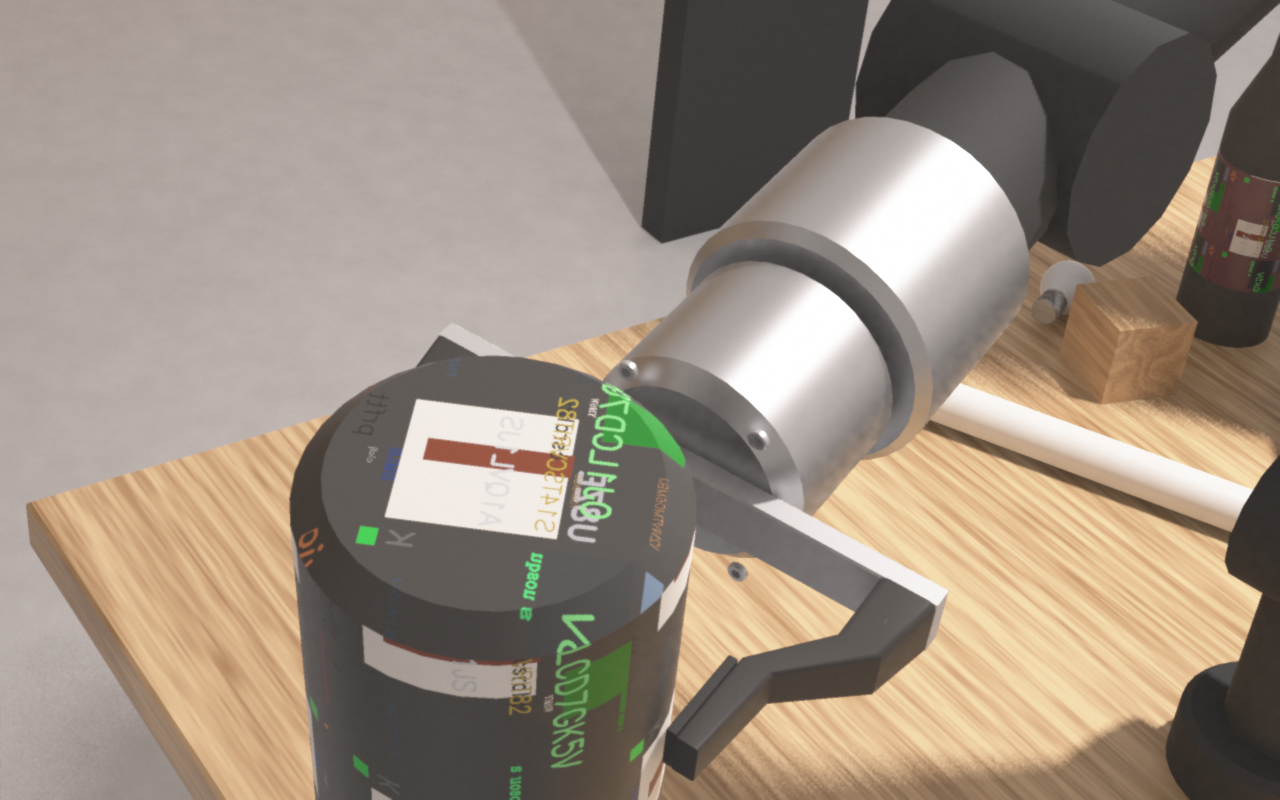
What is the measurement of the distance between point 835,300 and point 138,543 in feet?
1.989

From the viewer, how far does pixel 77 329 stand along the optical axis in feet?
8.689

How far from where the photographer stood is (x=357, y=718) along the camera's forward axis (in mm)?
366

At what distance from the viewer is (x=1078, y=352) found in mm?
1171

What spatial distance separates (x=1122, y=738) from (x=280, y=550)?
16.29 inches

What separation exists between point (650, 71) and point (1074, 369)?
2.351 m

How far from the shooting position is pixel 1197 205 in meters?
1.369

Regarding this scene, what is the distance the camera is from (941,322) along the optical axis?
1.518 ft

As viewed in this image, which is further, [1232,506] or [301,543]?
[1232,506]

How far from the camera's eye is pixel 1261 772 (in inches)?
34.08

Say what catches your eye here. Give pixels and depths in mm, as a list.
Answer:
- bulb (1059,290): 1208 mm

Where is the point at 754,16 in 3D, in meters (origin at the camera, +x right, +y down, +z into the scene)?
(0.163, -0.544, 2.830)

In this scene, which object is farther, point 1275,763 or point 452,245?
point 452,245

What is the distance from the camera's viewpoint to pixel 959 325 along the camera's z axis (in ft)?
1.539

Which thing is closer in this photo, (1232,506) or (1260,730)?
(1260,730)

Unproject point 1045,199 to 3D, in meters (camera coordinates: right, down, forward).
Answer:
(0.105, -0.052, 0.515)

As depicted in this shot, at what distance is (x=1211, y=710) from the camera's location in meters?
0.895

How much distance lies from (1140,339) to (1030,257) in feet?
0.550
